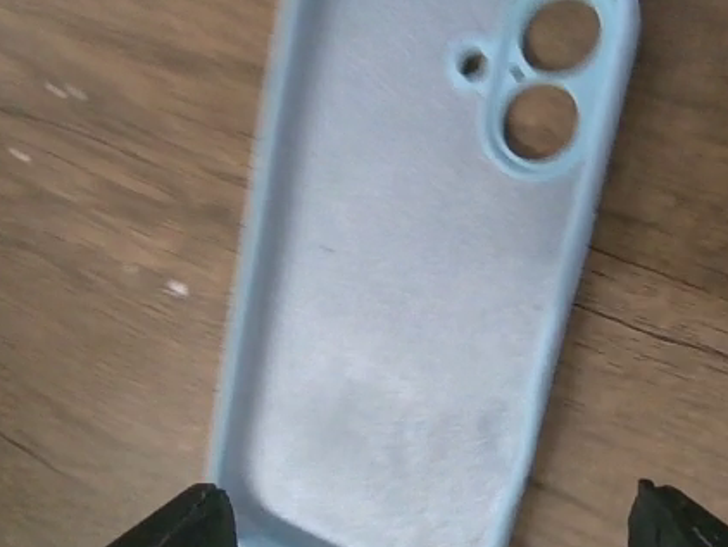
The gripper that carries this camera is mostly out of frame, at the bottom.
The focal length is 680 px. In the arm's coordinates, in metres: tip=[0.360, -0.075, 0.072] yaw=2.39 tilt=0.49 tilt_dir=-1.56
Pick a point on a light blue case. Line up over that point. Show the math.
Light blue case: pixel (409, 270)
Where the gripper would land: (518, 422)
Offset right in the picture: about -0.027 m
Offset up in the picture: about 0.031 m
Picture right, in the arm's axes = (cos(yaw), sin(yaw)) = (cos(2.39), sin(2.39)) = (-0.731, 0.683)
Picture up, in the arm's axes = (-sin(yaw), cos(yaw)) = (-0.683, -0.731)
Move = offset right * picture right + offset up * picture up = -0.027 * (-0.731, 0.683) + 0.031 * (-0.683, -0.731) = (-0.001, -0.041) m
New position = tip + move = (0.360, -0.075) + (-0.001, -0.041) = (0.359, -0.116) m
Distance to move = sqrt((-0.001)^2 + (-0.041)^2) = 0.041 m
Lined up to begin with (within 0.02 m)? 0.041 >= 0.02, so no
